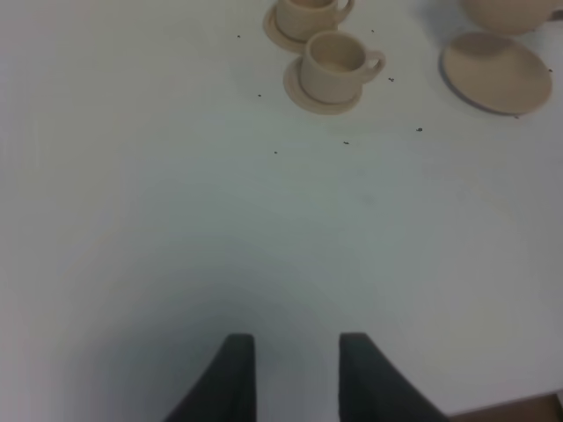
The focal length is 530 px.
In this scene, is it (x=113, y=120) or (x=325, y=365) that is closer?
(x=325, y=365)

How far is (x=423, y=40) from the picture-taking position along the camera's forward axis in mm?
510

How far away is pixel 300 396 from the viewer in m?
0.33

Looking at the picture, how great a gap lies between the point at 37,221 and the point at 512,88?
41.1cm

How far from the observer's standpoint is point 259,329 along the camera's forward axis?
1.135ft

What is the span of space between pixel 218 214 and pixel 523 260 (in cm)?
22.8

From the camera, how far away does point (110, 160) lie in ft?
1.31

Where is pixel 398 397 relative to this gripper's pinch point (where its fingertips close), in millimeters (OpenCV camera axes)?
(15, 0, -35)

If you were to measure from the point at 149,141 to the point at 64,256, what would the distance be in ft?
0.36

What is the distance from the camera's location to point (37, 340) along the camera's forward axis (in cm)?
32.6

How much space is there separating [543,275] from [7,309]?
14.42 inches

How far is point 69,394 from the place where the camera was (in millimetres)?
313

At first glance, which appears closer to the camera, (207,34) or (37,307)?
(37,307)

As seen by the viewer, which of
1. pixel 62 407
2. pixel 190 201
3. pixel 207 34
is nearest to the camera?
pixel 62 407

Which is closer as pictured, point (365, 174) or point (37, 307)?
point (37, 307)

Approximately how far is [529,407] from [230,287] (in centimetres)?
20.7

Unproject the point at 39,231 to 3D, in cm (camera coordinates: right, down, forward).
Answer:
(-16.7, 1.2, 36.3)

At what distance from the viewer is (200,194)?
393 millimetres

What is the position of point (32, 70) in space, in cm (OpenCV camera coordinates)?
(-20.5, -11.6, 43.4)

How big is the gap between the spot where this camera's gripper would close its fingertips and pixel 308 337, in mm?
229

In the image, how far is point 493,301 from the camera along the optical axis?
0.38 metres

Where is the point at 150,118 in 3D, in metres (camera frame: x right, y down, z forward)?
(-0.107, -0.076, 0.424)

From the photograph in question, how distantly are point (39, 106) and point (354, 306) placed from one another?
284 millimetres

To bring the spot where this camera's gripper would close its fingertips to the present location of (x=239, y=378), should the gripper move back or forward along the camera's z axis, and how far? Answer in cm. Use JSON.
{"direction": "back", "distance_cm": 2.5}

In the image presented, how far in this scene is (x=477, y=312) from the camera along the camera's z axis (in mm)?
372

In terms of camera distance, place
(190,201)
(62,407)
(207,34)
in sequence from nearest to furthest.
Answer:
1. (62,407)
2. (190,201)
3. (207,34)

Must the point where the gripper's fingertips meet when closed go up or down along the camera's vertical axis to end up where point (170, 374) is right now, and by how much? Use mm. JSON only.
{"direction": "down", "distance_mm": 67}
